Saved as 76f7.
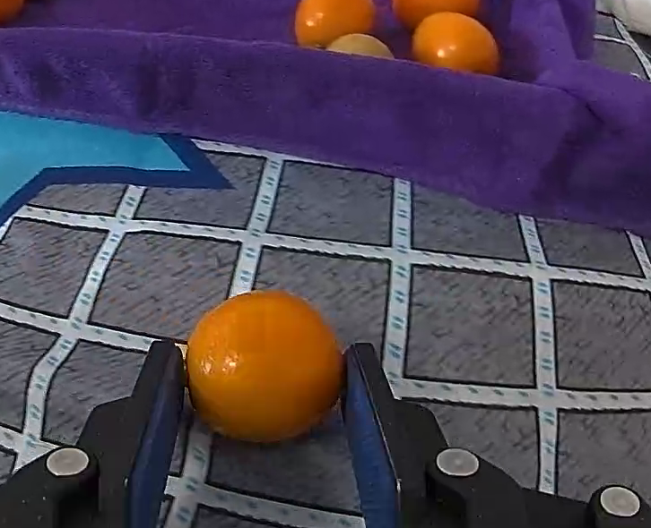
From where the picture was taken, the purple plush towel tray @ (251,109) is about 174 mm away.
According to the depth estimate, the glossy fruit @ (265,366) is 108 mm from the camera.
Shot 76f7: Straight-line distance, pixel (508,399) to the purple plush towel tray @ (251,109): 118 mm.
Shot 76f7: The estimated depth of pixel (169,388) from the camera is 102 mm.
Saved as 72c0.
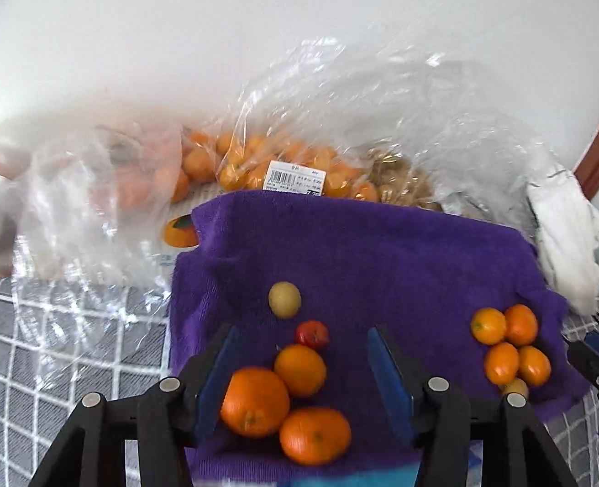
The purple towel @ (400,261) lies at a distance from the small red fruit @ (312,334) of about 118 mm.
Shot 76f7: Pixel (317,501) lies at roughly 117 mm from the camera.
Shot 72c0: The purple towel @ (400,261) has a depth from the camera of 248 mm.
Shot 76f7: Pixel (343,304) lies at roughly 149 mm from the camera.
